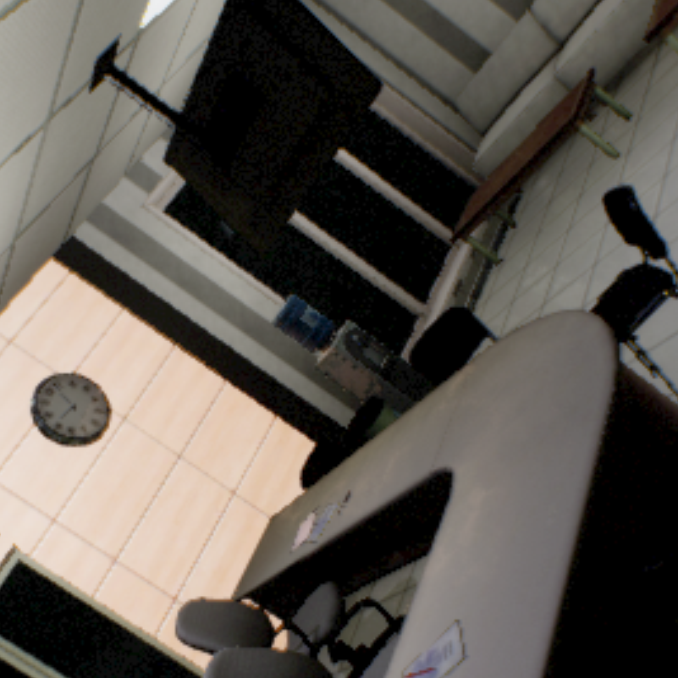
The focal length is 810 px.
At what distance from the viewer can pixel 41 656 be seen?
4170 mm

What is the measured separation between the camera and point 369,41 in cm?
1012

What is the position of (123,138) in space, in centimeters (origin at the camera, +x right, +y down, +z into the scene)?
(-165, -145, 625)

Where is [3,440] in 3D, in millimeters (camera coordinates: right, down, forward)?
(-2329, 703, 5315)

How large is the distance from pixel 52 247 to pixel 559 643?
4.98 metres

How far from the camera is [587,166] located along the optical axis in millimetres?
8070

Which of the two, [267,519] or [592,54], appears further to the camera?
[592,54]

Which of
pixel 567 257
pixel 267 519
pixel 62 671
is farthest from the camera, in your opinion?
pixel 567 257

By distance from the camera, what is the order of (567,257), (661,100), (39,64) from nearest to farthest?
1. (39,64)
2. (567,257)
3. (661,100)

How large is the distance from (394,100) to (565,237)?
3.39 meters

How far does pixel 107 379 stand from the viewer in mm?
6012

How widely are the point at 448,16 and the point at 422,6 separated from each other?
29 cm

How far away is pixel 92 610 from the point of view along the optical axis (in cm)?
446

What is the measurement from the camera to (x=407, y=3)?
32.0ft

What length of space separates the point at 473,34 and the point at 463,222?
8.20 ft

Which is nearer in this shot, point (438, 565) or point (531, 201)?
point (438, 565)

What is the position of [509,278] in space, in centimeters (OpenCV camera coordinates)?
(146, -46, 785)

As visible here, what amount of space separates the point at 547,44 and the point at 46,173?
20.0 feet

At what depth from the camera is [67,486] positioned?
17.6ft

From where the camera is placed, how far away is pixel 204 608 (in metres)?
4.51

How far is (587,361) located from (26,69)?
8.75 ft

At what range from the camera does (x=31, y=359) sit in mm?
5768

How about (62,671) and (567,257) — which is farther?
(567,257)
